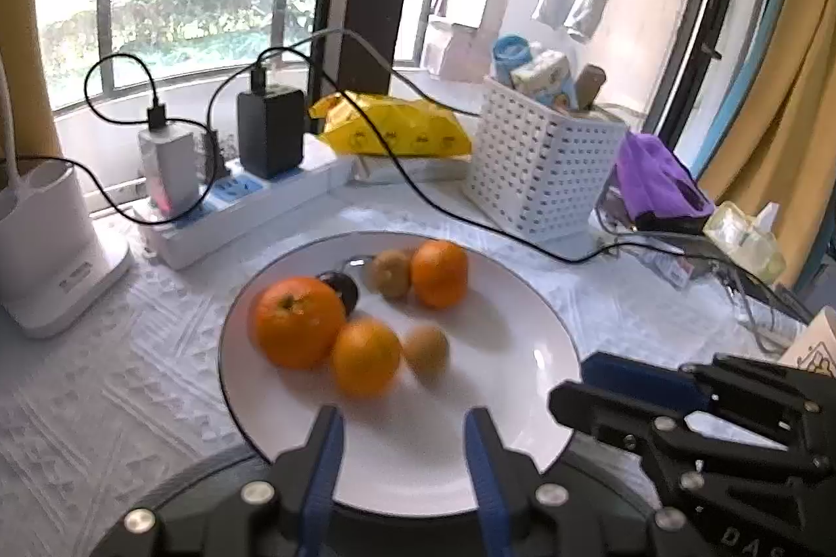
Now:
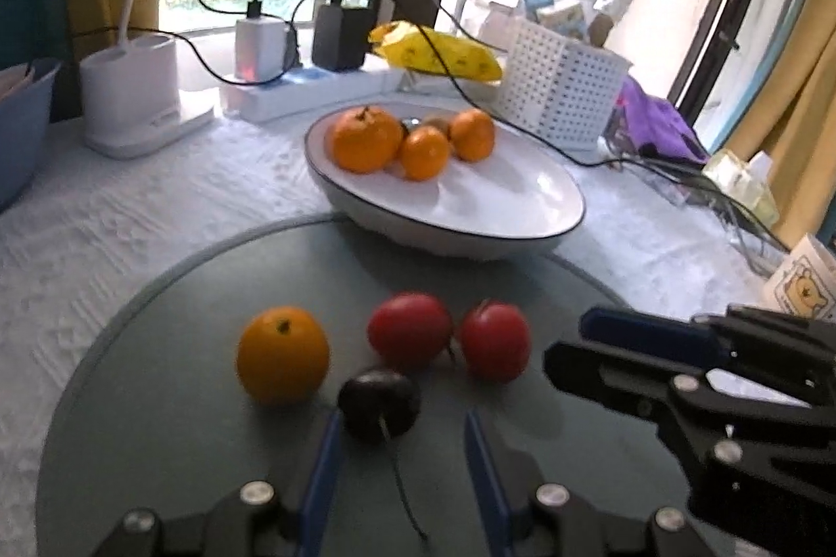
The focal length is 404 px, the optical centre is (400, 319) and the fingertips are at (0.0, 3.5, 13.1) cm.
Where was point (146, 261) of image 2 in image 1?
[78, 517]
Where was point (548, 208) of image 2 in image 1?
[536, 374]
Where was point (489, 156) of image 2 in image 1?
[461, 299]
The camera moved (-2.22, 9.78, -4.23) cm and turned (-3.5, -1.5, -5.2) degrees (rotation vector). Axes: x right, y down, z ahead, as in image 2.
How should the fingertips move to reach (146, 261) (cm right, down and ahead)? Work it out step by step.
Same point in image 1: (78, 517)
Lens distortion: too large to triangulate
Estimated depth ~ 17.3 cm
Right of the camera ~ -12.8 cm
Down from the camera ~ -2.9 cm
From the fingertips = (right, down, depth) - fingertips = (-12.8, -2.9, 17.3) - (0.0, 3.5, 13.1) = (-12.8, -6.4, 4.2) cm
Between the fingers? no
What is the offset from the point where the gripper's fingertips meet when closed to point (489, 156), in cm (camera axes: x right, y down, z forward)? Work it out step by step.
Same point in image 1: (461, 299)
Lens distortion: too large to triangulate
Estimated depth ~ 28.5 cm
Right of the camera ~ 6.8 cm
Down from the camera ~ -12.4 cm
From the fingertips = (right, down, depth) - fingertips = (6.8, -12.4, 28.5) - (0.0, 3.5, 13.1) = (6.8, -15.9, 15.4) cm
Between the fingers? no
